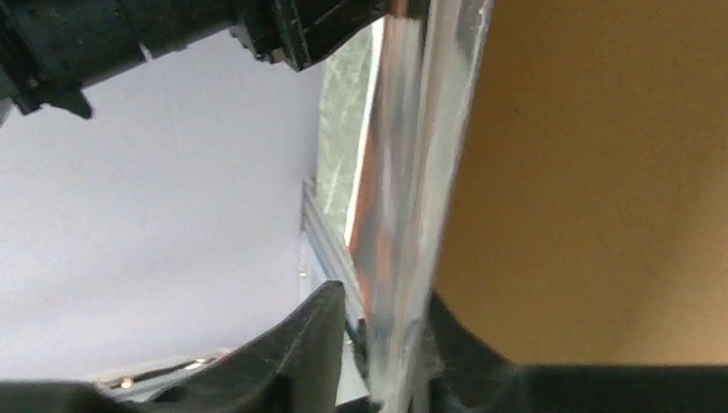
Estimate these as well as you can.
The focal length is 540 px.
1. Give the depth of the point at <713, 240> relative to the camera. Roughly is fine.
Roughly 18 cm.
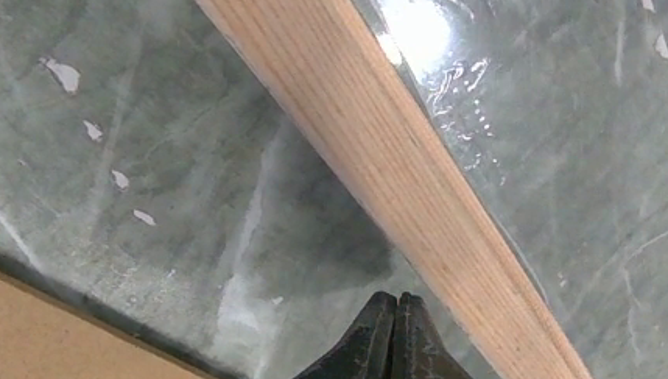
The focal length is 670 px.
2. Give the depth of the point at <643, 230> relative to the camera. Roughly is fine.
Roughly 18 cm.
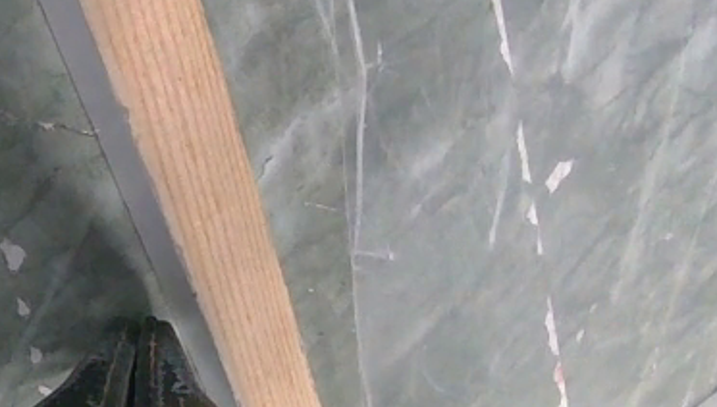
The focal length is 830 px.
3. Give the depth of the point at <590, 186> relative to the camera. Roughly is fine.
Roughly 22 cm.
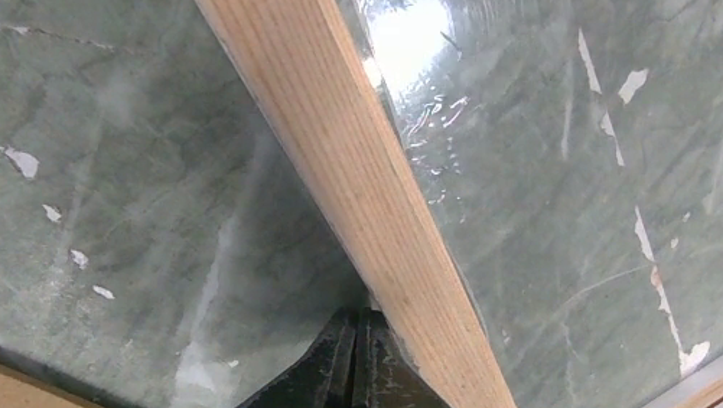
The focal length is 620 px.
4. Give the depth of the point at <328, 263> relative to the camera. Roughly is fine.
Roughly 14 cm.
